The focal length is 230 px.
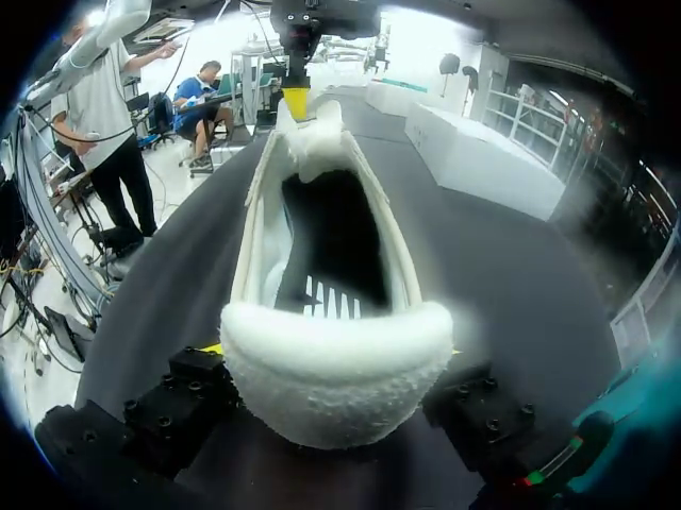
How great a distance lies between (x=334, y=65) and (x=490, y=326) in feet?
13.904

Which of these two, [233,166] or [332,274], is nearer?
[332,274]

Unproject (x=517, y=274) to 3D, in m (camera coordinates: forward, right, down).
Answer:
(0.200, 0.218, 0.022)

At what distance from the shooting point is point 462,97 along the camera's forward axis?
2.990 meters

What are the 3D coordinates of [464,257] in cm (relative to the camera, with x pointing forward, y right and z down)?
(21.2, 14.0, 0.1)

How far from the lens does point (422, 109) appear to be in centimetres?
39.9

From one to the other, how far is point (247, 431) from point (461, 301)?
192 mm

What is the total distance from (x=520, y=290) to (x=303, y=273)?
0.233 meters

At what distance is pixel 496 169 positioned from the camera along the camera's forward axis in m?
0.274

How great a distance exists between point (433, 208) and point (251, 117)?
205.8 centimetres

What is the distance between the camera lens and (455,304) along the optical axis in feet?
0.557

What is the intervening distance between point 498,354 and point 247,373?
0.188m

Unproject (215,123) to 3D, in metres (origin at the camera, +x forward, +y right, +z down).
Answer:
(1.953, -1.332, -1.495)

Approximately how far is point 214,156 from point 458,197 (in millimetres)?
2007

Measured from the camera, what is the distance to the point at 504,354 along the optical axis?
135 millimetres

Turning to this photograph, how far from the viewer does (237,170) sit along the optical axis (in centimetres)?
31.5

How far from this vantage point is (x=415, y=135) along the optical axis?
45.9cm

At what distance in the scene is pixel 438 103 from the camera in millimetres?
765

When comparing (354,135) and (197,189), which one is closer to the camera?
(197,189)

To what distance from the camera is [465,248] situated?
0.222 m

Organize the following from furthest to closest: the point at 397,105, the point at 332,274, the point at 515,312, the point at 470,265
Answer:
the point at 397,105 → the point at 470,265 → the point at 515,312 → the point at 332,274

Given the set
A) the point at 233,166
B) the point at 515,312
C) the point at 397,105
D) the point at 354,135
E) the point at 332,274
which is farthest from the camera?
the point at 397,105

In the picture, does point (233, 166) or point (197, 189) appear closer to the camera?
point (197, 189)
